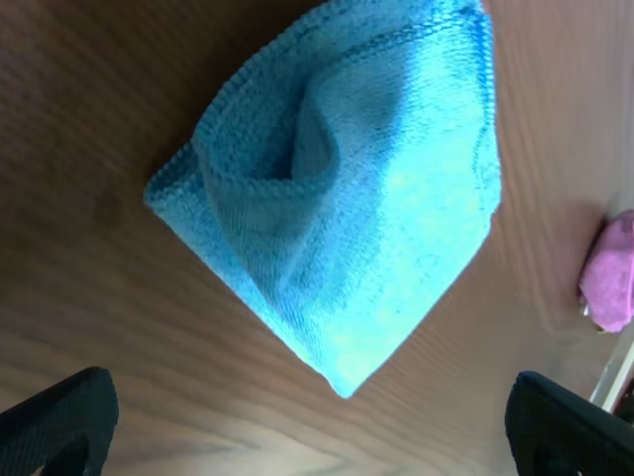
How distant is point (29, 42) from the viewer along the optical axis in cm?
10.2

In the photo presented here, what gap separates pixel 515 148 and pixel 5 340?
301 mm

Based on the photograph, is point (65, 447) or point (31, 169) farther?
point (31, 169)

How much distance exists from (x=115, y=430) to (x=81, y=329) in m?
0.045

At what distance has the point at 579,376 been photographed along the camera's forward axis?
2.327 ft

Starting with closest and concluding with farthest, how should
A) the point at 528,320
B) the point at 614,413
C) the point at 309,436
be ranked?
the point at 309,436
the point at 528,320
the point at 614,413

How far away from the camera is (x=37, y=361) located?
0.127 metres

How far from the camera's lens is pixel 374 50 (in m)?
0.136

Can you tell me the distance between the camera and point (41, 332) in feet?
0.411

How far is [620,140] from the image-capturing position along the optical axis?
45.6 centimetres

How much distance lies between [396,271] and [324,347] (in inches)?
1.89

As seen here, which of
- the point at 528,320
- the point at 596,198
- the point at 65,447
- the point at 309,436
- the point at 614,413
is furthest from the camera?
the point at 614,413

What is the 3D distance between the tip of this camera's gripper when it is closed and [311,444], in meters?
0.166

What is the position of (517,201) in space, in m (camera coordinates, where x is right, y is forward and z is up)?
(0.150, 0.324, 0.027)

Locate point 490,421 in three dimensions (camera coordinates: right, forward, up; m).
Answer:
(0.183, 0.453, -0.193)

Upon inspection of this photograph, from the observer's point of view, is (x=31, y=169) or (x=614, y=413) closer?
(x=31, y=169)

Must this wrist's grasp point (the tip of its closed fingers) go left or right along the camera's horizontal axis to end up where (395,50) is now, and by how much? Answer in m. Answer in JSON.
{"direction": "right", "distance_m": 0.028}

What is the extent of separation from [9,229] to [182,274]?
5.5 centimetres

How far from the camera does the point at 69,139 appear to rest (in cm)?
11.5

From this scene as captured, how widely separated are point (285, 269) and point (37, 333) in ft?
0.250

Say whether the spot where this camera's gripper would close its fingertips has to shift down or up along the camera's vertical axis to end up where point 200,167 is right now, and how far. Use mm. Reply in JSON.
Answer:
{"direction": "up", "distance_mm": 54}

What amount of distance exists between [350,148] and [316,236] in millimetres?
33

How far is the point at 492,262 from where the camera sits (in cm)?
32.9

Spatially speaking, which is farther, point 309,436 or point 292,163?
point 309,436

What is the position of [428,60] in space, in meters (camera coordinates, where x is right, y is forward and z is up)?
(0.037, 0.143, 0.059)

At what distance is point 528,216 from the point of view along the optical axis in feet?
1.143

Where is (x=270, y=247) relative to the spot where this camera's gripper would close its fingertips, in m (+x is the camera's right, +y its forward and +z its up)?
(-0.010, 0.026, 0.031)
